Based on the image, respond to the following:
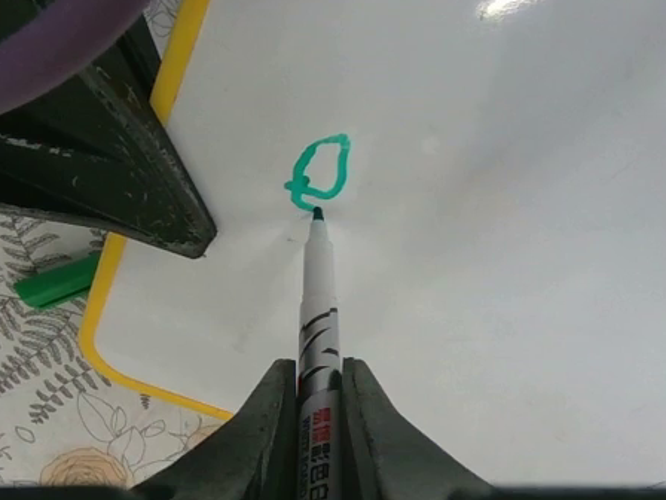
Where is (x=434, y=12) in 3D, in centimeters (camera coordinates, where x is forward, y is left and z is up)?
(14.6, -2.2, 5.2)

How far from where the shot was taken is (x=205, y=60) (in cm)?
15.7

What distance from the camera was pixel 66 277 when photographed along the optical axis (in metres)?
0.25

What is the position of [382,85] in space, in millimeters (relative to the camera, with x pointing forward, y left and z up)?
(159, -12, 39)

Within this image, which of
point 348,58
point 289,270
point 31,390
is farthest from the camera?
point 31,390

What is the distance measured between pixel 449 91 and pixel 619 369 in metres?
0.12

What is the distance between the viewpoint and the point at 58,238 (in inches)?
10.24

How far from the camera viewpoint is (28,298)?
249 millimetres

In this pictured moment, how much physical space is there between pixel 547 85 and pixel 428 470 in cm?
10.7

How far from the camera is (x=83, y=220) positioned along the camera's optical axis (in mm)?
180

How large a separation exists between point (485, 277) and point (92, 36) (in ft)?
0.49

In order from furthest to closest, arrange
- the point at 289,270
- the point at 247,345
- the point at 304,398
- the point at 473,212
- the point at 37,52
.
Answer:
the point at 247,345, the point at 289,270, the point at 473,212, the point at 304,398, the point at 37,52

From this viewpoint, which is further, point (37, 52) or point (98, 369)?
point (98, 369)

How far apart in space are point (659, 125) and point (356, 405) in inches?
4.24

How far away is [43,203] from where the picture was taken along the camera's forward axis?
0.574 feet

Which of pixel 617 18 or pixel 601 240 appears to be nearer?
pixel 617 18

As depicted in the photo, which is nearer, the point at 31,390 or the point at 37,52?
the point at 37,52

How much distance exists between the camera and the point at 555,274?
0.642 ft

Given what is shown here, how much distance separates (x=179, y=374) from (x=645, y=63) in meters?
0.18

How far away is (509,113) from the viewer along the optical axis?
16.2 cm

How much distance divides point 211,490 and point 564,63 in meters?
0.12

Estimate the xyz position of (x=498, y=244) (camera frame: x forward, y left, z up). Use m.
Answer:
(0.190, -0.048, 0.001)

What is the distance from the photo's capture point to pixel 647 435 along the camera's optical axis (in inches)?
9.69
